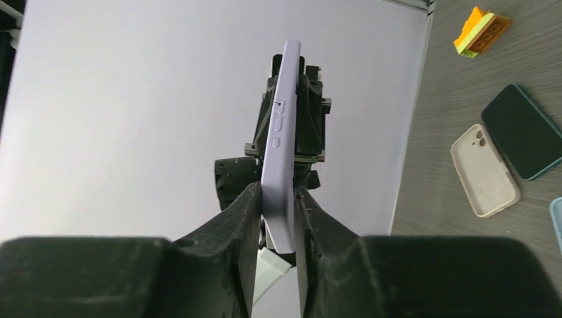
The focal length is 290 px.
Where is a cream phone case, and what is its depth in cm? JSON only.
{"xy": [486, 179], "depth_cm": 45.8}
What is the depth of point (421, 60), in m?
0.740
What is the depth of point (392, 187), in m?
0.782
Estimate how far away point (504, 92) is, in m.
0.451
